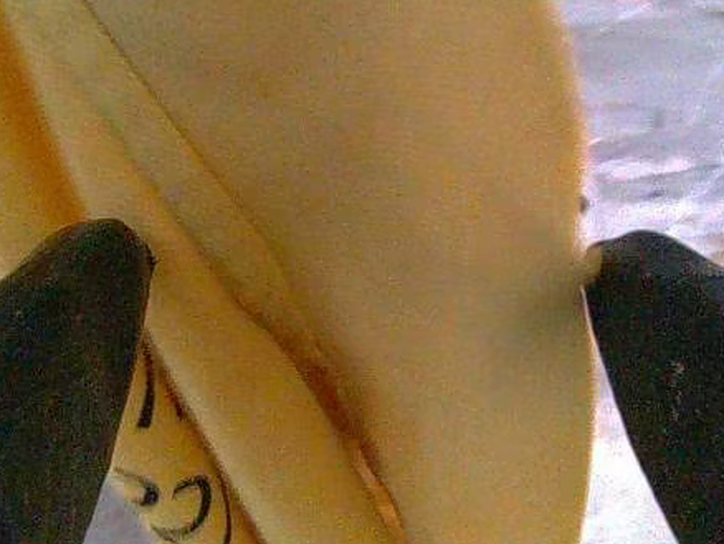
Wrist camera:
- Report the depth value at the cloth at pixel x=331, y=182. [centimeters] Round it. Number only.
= 10
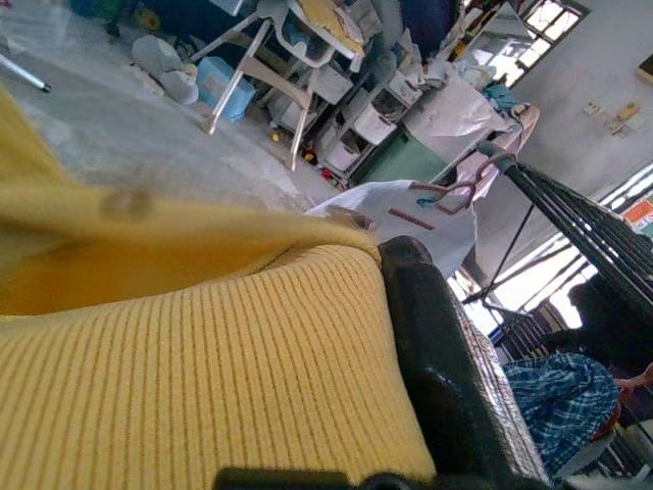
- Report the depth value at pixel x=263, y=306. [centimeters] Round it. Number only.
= 6
